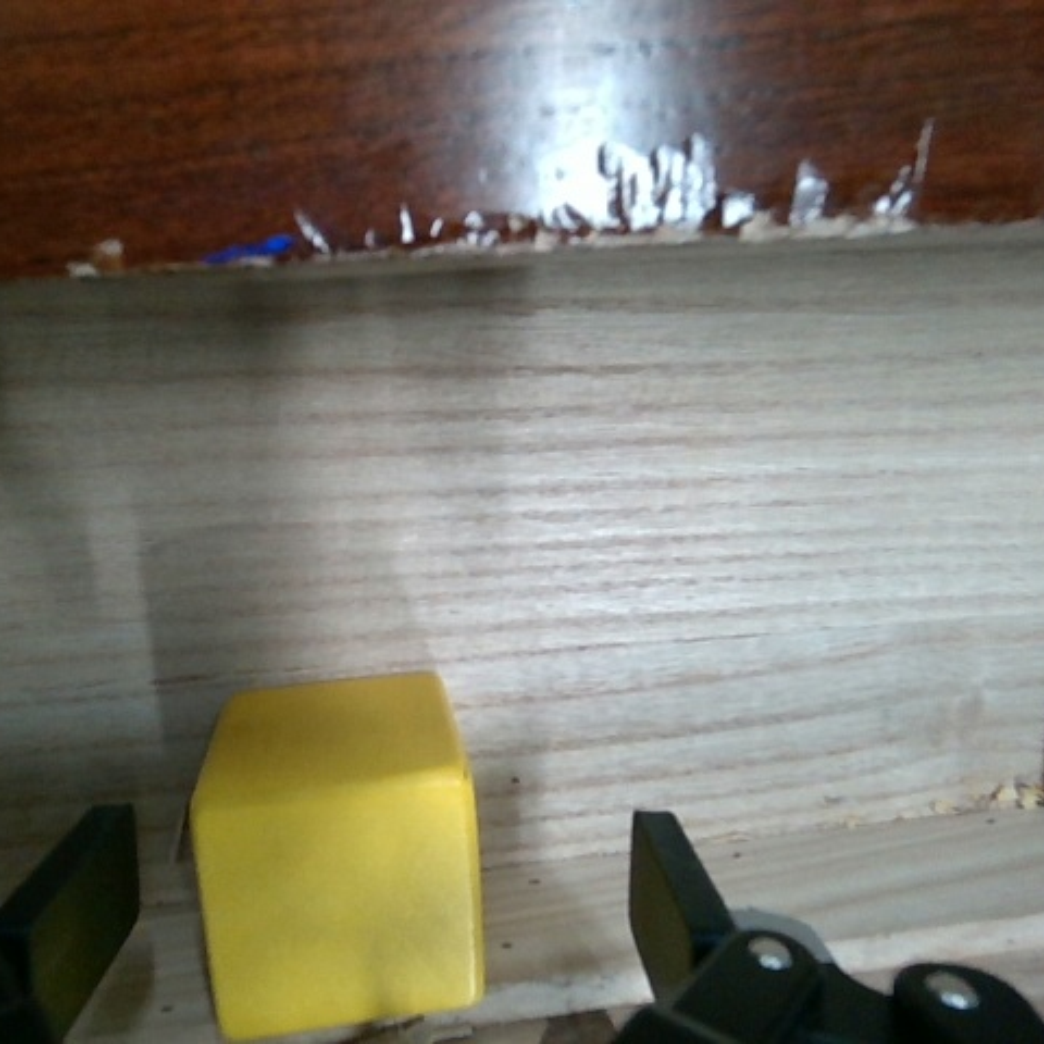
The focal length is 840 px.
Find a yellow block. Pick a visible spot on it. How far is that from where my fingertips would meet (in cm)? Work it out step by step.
Where the fingertips would meet: pixel (391, 831), depth ≈ 16.4 cm
Yellow block: pixel (333, 805), depth ≈ 14.5 cm
Forward = object depth - fingertip depth = 14.5 - 16.4 = -1.9 cm
Right of the fingertips ≈ -0.9 cm
Down from the fingertips ≈ -1.1 cm
Distance = √(forward² + right² + down²) = √((-1.9)² + (-0.9)² + (-1.1)²) = 2.4 cm
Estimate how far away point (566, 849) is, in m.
0.206
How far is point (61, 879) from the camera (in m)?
0.123
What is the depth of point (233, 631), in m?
0.186
